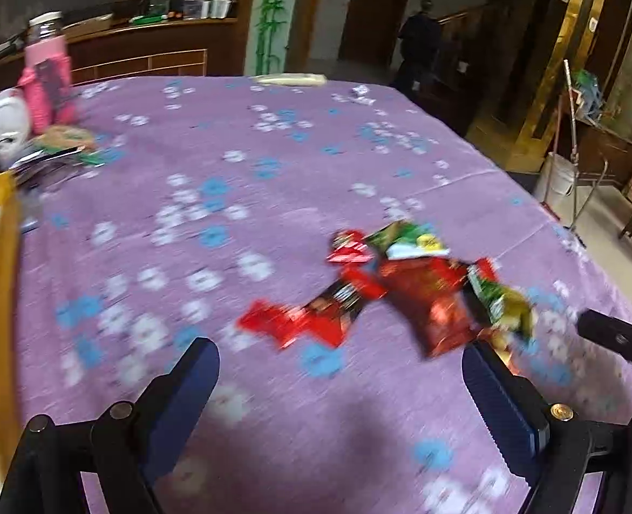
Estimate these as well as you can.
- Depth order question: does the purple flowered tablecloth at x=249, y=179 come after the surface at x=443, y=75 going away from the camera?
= no
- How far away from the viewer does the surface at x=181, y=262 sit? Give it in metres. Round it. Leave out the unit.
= 0.23
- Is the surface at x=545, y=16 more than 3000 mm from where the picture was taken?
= no
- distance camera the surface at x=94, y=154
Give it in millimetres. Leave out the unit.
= 318
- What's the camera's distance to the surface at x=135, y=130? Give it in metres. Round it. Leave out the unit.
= 0.37
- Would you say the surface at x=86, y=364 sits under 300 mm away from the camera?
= yes
